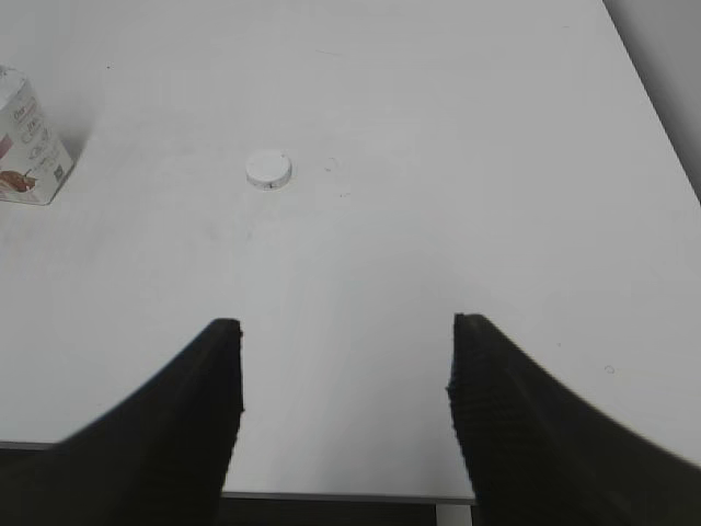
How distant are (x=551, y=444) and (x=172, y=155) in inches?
18.29

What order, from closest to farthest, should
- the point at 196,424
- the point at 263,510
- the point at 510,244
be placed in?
the point at 196,424 → the point at 263,510 → the point at 510,244

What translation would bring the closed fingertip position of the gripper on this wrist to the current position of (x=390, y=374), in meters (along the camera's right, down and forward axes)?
(0.027, 0.064, 0.244)

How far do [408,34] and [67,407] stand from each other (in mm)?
486

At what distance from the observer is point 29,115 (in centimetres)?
41.1

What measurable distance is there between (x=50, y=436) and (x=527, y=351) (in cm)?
31.6

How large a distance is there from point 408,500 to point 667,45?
551 mm

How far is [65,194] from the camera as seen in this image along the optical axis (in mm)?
453

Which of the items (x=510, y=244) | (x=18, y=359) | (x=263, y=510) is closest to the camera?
(x=263, y=510)

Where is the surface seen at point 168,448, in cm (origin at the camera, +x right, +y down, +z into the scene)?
(-2.6, 2.9, 7.5)

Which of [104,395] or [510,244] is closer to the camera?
[104,395]

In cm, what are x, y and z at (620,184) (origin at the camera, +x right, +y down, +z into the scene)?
(23.4, -5.1, 47.4)

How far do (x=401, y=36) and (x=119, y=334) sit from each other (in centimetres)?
42.4

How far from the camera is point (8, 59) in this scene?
0.555m

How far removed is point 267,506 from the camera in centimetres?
31.6

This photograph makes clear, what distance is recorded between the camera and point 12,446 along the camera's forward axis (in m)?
0.334

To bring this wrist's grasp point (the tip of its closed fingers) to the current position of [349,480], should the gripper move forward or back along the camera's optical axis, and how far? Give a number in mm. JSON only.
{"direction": "forward", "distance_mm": 205}

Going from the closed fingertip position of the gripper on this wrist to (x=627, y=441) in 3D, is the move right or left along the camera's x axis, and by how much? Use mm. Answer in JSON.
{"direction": "right", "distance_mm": 38}

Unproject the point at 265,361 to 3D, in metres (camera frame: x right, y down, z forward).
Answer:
(-0.060, 0.081, 0.369)

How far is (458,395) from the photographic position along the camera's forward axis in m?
0.114

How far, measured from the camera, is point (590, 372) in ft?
1.215

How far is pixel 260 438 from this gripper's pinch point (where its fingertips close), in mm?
245

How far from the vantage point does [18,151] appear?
1.322 ft

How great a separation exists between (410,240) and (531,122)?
0.625 feet

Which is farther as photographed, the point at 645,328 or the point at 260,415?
the point at 645,328

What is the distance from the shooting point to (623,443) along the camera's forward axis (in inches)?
2.85

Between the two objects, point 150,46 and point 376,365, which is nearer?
point 376,365
